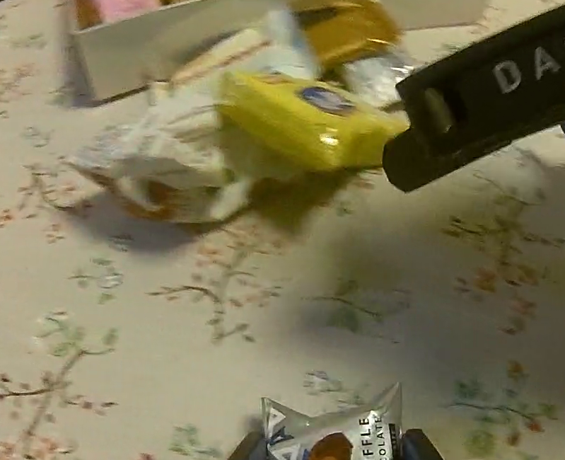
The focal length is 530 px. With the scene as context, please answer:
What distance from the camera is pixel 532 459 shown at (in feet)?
0.511

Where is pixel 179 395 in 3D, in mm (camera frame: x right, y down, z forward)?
(-38, 58, 182)

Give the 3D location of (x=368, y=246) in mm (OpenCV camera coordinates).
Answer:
(35, 7, 215)

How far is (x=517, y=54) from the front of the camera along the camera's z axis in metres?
0.092

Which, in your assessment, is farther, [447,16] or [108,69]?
[447,16]

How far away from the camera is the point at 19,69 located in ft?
1.038

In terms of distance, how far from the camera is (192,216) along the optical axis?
21.3cm

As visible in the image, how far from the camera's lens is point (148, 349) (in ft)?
0.636

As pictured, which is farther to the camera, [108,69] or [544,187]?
[108,69]

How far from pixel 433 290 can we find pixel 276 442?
0.311 ft

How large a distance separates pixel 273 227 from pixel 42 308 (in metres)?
0.105

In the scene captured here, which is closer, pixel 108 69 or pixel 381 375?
pixel 381 375

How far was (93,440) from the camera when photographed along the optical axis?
0.567 feet

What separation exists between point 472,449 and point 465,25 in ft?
0.896

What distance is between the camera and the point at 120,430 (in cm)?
17.5

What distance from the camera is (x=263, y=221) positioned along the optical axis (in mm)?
227

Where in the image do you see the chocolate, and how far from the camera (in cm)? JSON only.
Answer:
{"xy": [337, 449], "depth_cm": 13.2}
